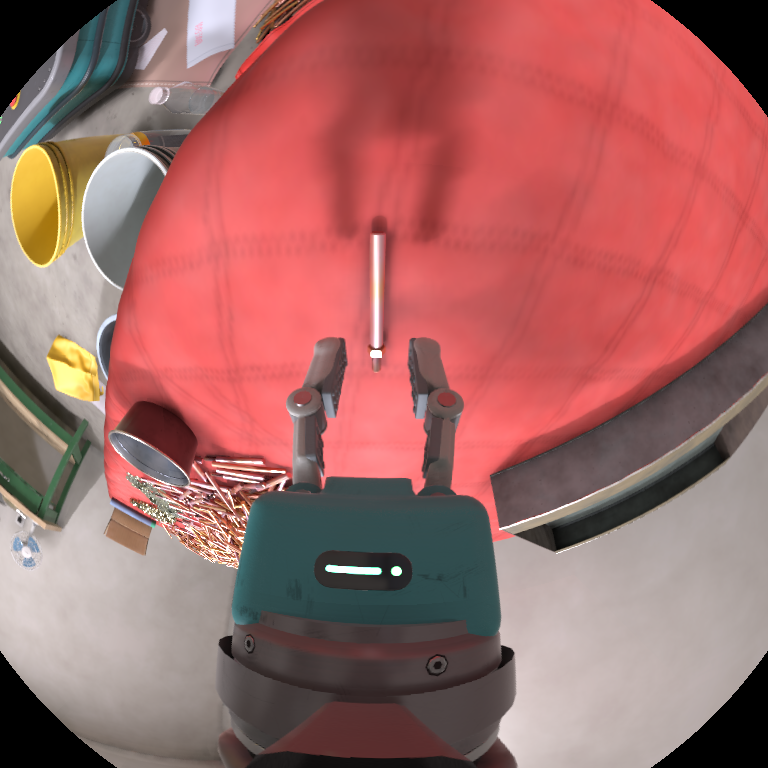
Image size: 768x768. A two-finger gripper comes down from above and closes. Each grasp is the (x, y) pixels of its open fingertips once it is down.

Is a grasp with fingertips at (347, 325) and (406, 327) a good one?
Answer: Yes

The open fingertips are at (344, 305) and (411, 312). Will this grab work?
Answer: Yes

